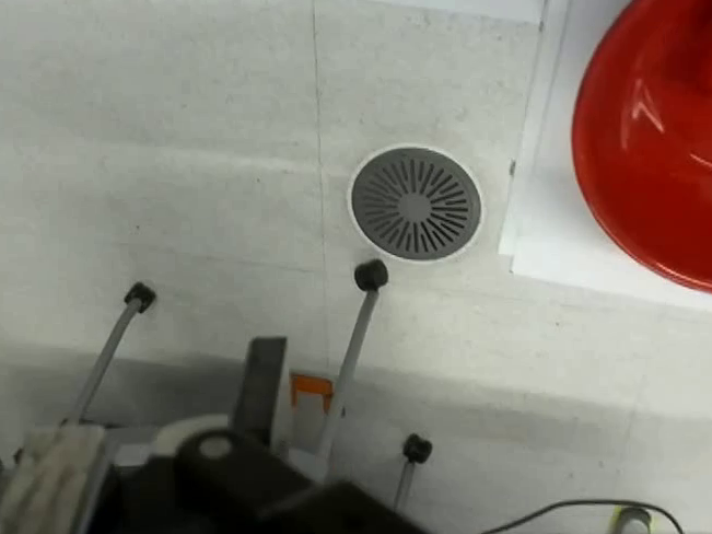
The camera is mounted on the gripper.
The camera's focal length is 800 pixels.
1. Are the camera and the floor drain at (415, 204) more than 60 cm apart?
yep
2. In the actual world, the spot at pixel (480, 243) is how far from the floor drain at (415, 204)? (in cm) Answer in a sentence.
A straight line from the spot at pixel (480, 243) to the floor drain at (415, 204) would be 14.0 cm long.
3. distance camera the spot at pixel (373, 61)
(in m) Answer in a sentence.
The spot at pixel (373, 61) lies at roughly 1.304 m from the camera.
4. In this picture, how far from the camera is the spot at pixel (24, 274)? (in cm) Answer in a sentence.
From where the picture was taken, the spot at pixel (24, 274) is about 180.6 cm away.
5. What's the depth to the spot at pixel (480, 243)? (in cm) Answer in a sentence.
Along the camera's viewing axis, the spot at pixel (480, 243) is 144.0 cm out.
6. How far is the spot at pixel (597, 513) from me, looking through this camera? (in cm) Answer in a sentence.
The spot at pixel (597, 513) lies at roughly 173.9 cm from the camera.
